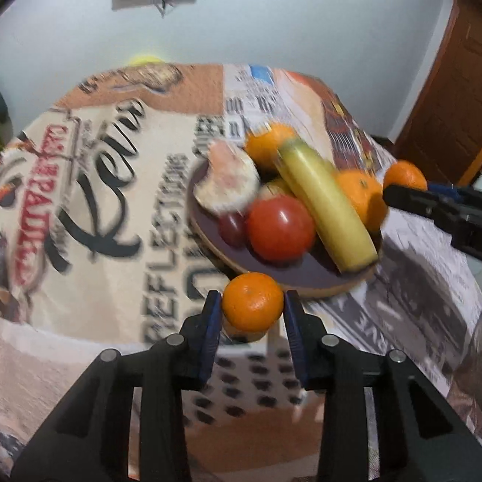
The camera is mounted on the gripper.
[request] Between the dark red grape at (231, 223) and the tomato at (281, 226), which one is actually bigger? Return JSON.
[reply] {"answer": "tomato"}
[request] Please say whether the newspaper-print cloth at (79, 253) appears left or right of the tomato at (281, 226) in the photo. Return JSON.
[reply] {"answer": "left"}
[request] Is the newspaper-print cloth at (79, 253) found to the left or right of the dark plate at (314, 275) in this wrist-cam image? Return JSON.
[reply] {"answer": "left"}
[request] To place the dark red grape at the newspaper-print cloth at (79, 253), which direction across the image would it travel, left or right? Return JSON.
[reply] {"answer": "left"}
